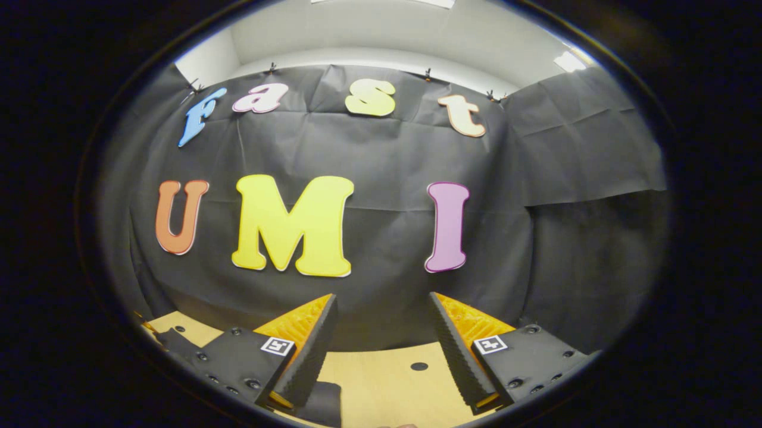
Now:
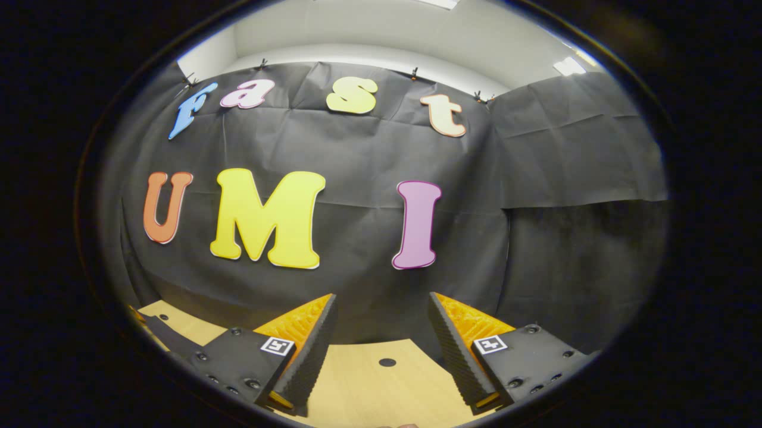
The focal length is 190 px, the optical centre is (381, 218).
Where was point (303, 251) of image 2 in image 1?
[333, 259]
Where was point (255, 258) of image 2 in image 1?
[281, 268]
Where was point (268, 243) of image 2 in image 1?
[295, 252]
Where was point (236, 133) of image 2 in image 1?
[253, 138]
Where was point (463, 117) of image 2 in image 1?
[481, 117]
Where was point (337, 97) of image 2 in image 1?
[356, 100]
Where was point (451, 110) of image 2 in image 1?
[469, 110]
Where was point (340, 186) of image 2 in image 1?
[367, 191]
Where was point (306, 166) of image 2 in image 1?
[331, 171]
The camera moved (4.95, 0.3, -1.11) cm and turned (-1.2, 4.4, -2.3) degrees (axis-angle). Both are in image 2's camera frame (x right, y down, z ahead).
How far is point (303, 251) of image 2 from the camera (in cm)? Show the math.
Match in image 1: (333, 259)
Lens distortion: too large to triangulate
Estimated depth ≈ 51.2 cm
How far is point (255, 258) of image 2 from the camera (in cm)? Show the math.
Match in image 1: (281, 268)
Lens distortion: too large to triangulate
Estimated depth ≈ 46.3 cm
